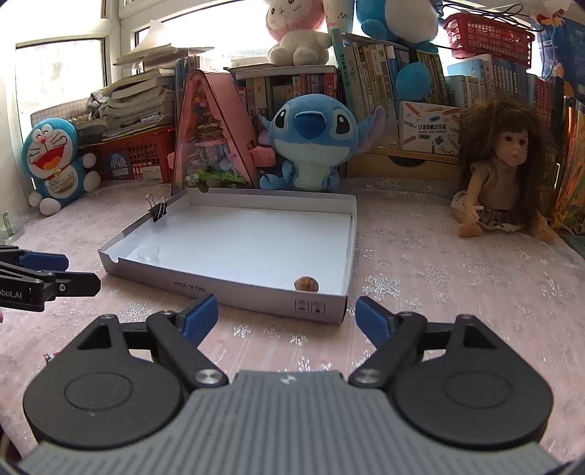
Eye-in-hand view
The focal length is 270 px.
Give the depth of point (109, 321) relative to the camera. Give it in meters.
Roughly 0.075 m.
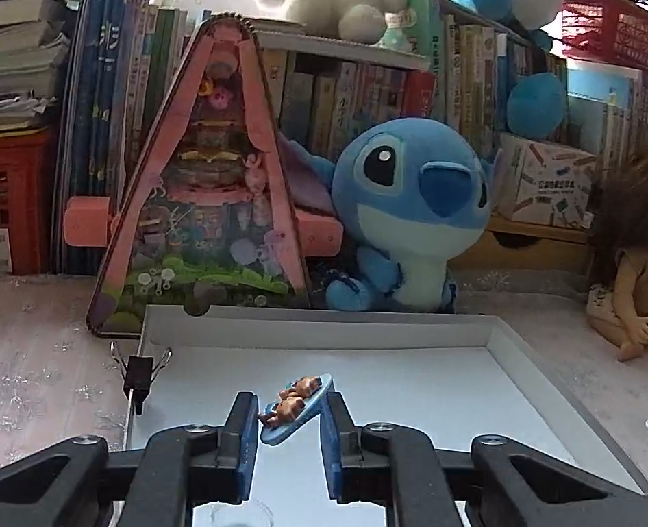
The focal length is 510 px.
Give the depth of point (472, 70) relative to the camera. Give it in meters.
Roughly 0.546 m.
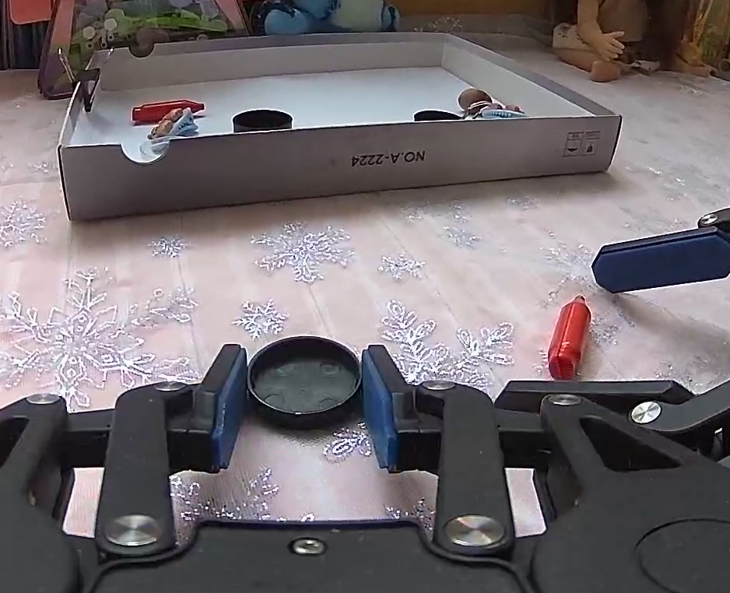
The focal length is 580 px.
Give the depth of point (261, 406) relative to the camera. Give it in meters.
Roughly 0.152 m.
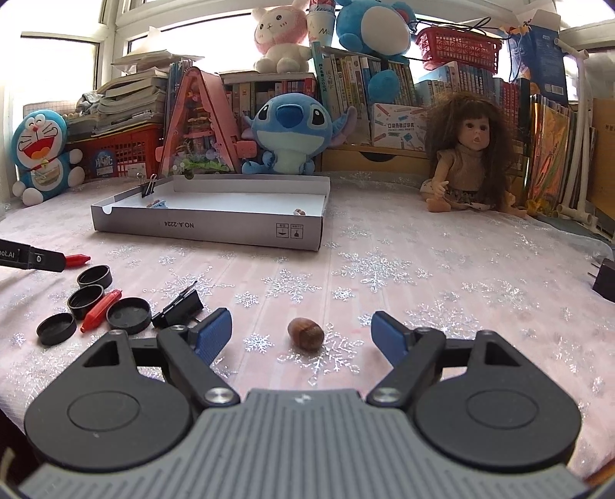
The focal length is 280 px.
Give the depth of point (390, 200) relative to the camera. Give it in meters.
Roughly 0.470 m.
